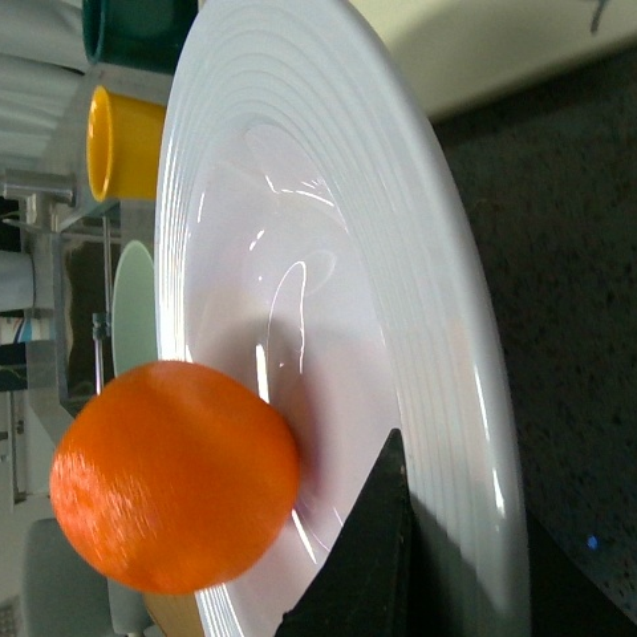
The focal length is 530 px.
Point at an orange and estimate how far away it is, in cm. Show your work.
Position in the image: (175, 467)
Edges: (79, 413), (267, 547)
Span in pixels = √((267 - 79)² + (547 - 413)²) = 231 px
Real span ≈ 7.0 cm
Distance = focal length · real span / span in pixels = 530 · 7.0 / 231 = 16.1 cm
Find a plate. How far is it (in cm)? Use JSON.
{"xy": [320, 278], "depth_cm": 15.8}
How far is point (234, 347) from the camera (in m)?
0.211
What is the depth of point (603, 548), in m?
0.158
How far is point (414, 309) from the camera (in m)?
0.072
